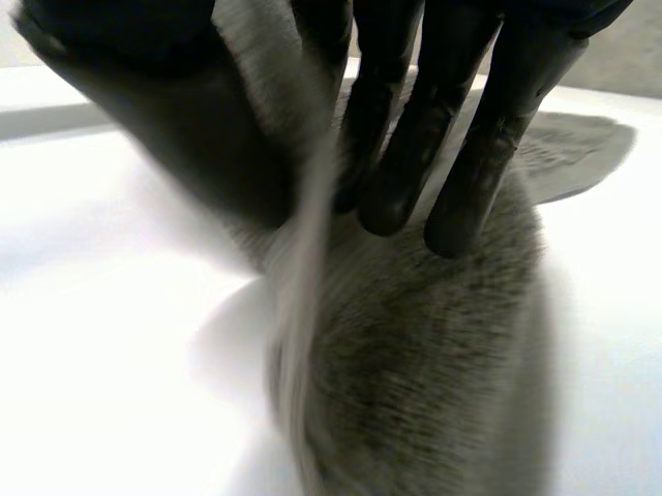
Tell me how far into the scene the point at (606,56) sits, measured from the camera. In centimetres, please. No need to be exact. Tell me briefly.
Around 55cm.
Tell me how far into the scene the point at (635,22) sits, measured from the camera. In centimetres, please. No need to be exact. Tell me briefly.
Around 52cm.
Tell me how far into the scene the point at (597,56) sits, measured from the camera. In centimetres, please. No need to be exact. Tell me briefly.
Around 56cm.
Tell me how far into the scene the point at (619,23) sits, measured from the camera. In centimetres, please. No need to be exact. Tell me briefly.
Around 53cm.
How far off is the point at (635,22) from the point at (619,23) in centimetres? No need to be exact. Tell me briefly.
I get 2cm.
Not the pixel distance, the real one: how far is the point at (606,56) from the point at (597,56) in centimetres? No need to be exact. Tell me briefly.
Estimated: 1cm.
